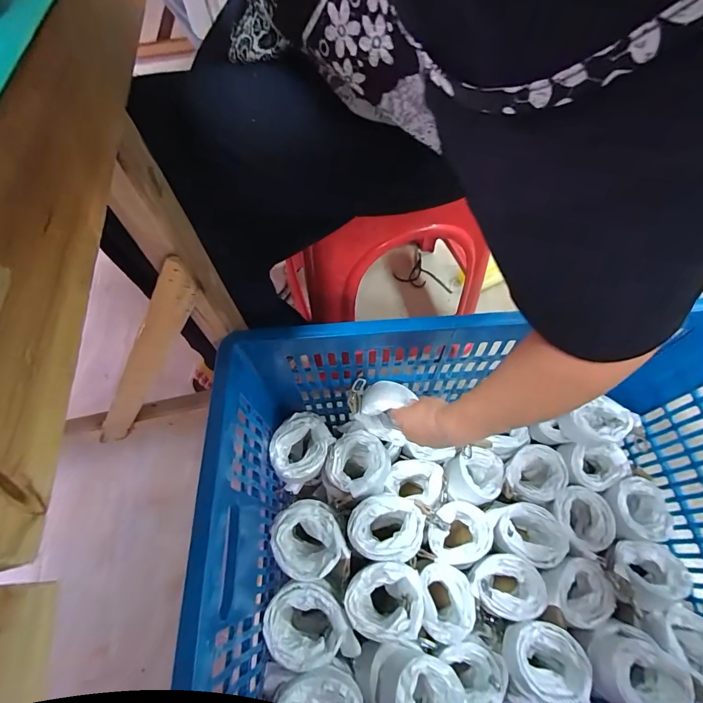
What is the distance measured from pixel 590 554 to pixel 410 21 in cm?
70.9

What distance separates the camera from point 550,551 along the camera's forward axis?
0.576m

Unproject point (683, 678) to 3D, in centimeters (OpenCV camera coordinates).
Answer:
(42.9, 42.3, 47.4)

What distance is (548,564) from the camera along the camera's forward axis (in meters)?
0.573

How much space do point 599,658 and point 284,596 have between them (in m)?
0.432

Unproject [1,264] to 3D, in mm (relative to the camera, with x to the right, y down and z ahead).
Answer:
(-122, -30, 128)

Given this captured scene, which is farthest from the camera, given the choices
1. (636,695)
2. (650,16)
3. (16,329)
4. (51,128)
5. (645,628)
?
(645,628)

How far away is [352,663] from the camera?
49.5cm

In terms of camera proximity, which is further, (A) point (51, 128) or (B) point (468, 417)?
(B) point (468, 417)

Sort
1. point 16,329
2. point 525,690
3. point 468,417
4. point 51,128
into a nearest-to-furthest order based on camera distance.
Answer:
point 16,329, point 51,128, point 468,417, point 525,690

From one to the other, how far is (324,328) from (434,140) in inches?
9.70

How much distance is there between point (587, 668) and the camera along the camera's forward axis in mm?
482

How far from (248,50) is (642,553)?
0.876 meters

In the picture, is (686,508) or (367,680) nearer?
(367,680)

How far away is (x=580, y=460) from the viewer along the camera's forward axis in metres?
0.634

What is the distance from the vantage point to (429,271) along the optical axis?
3.296 feet

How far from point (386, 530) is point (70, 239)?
0.575m

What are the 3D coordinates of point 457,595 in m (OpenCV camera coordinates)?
(0.162, 0.372, 0.559)

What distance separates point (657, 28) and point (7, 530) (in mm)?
236

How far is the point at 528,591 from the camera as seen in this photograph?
567 mm

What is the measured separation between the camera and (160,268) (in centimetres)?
32.5

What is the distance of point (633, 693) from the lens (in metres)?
0.452
